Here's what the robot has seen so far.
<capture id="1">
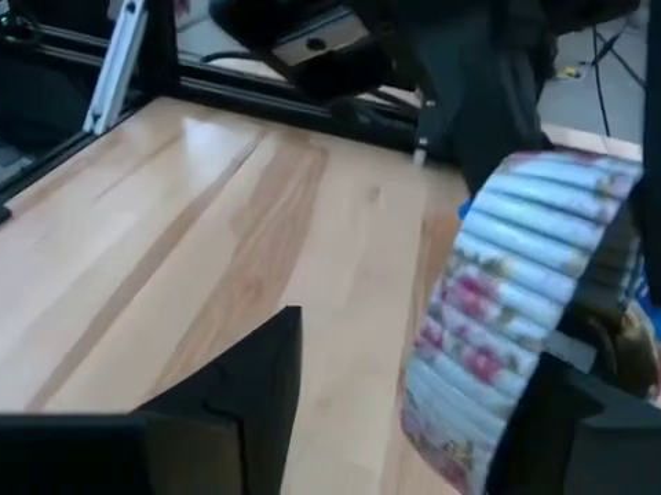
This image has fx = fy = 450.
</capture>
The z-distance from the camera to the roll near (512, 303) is 7.1 cm.
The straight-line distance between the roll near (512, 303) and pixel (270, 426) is 4.5 cm.
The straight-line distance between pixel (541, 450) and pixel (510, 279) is 2.6 cm.
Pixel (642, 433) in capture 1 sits 4.7 cm from the camera.
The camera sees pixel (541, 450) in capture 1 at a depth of 6.5 cm.
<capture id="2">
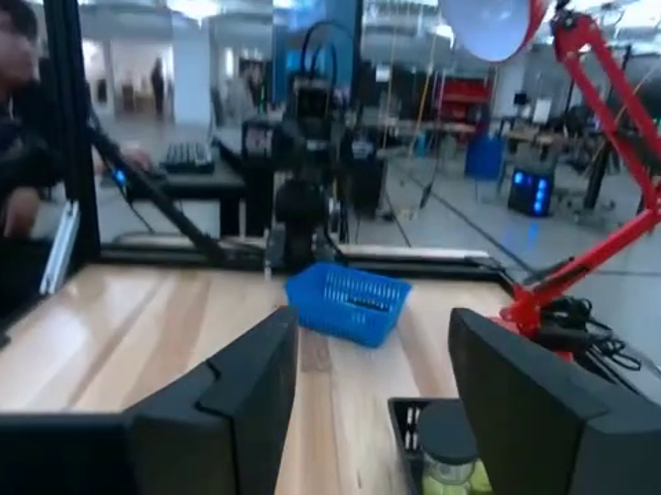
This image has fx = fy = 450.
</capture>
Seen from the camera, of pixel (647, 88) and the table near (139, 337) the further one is pixel (647, 88).
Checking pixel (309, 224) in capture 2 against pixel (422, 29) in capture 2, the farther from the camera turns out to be pixel (422, 29) in capture 2.
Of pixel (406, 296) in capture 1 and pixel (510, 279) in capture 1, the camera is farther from pixel (406, 296) in capture 1.
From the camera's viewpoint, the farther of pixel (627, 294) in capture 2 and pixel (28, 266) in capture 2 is pixel (627, 294) in capture 2.
